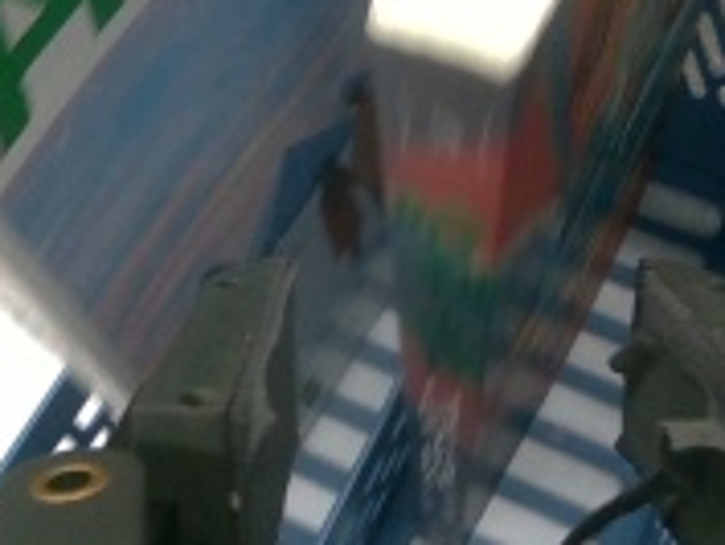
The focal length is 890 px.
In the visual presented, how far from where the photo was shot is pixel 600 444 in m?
0.309

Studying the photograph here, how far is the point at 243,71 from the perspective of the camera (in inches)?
7.74

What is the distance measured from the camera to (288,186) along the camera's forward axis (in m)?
0.234

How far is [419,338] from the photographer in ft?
0.483

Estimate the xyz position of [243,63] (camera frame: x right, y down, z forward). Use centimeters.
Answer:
(-2.6, -4.6, 19.5)

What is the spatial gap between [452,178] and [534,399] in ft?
0.601

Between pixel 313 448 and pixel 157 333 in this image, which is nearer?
pixel 157 333

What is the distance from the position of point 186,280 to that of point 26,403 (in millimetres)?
157

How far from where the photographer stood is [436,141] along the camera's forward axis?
98 mm

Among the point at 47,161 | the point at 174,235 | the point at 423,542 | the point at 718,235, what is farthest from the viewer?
the point at 718,235

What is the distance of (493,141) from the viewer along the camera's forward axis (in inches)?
3.66

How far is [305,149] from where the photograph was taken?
0.767 ft

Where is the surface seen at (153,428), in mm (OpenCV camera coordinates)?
(-17, 13, 72)

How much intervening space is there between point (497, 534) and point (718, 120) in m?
0.167

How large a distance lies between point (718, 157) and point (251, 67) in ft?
0.684

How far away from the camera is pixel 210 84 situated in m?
0.187

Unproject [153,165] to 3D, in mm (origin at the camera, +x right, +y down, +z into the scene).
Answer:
(-42, -21, 180)

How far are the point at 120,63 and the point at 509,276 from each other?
0.262 ft

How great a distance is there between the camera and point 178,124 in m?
0.182

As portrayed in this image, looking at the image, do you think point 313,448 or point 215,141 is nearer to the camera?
point 215,141

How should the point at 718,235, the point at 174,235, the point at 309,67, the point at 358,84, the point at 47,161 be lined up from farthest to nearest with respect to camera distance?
the point at 718,235 > the point at 358,84 > the point at 309,67 > the point at 174,235 > the point at 47,161

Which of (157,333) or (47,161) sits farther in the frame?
(157,333)

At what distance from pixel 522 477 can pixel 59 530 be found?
10.26 inches
